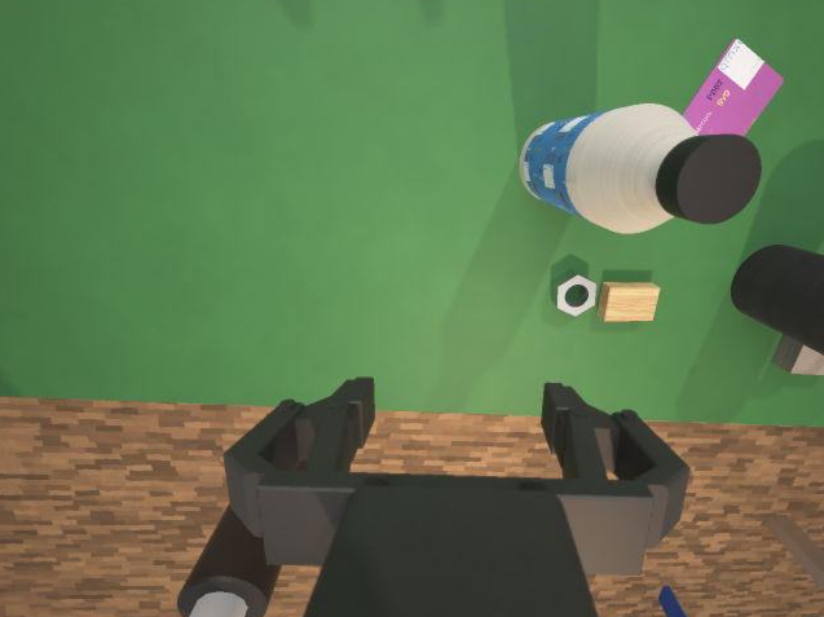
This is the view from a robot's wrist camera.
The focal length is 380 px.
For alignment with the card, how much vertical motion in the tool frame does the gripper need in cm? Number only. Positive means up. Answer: 14.7
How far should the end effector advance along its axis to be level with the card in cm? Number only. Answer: 18.8
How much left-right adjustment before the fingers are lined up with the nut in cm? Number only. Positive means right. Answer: 10.1
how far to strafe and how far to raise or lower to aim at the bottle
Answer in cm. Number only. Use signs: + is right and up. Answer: 7.1, 8.3
